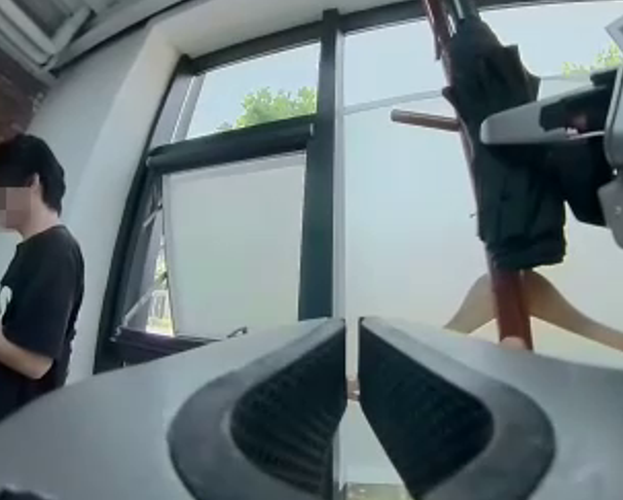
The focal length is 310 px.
Find the depth of the umbrella at (517, 157). (in inches) Number only.
8.0
Find the depth of the stand at (508, 303). (in inches) Number only.
9.5
Find the depth of the point at (494, 54). (in inches) Number only.
8.1
Find the depth of the point at (527, 77). (in inches) Number only.
8.2
Find the depth of the point at (319, 256). (in inches) Number only.
36.8
Find the depth of the point at (373, 200). (in inches) Number only.
40.5
Looking at this photo, would you say the point at (506, 1) is nearer to the camera than the point at (181, 56)? (yes/no)
Yes.
Would the point at (496, 114) be more than 5in from the camera in this shot? (yes/no)
Yes.
